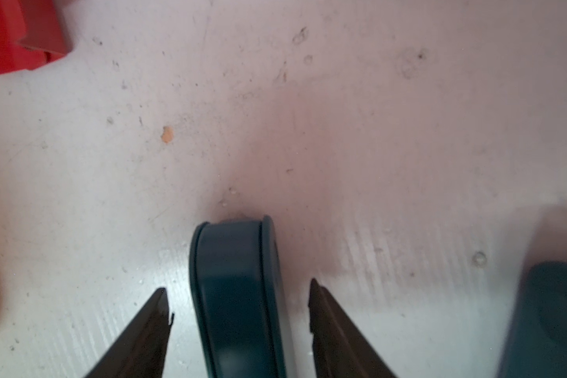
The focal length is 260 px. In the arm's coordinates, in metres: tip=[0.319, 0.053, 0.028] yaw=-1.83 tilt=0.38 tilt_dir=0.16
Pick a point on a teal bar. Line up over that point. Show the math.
Teal bar: pixel (234, 263)
Spot straight below the gripper: (248, 302)
Error right in the picture ≈ -0.002 m
Error up in the picture ≈ 0.020 m
Picture right, in the arm's axes = (cos(yaw), sin(yaw)) = (cos(-1.83), sin(-1.83)) = (-0.256, -0.967)
Picture up, in the arm's axes = (-sin(yaw), cos(yaw)) = (0.967, -0.256)
Move = error right · picture right + error up · picture up = -0.002 · (-0.256, -0.967) + 0.020 · (0.967, -0.256) = (0.020, -0.003) m
Goal = tip + move = (0.319, 0.053) + (0.020, -0.003) = (0.339, 0.050) m
Length of the move = √(0.020² + (-0.003)²) = 0.02022 m
Already lined up (within 0.02 m)? 0.02022 ≥ 0.02, so no
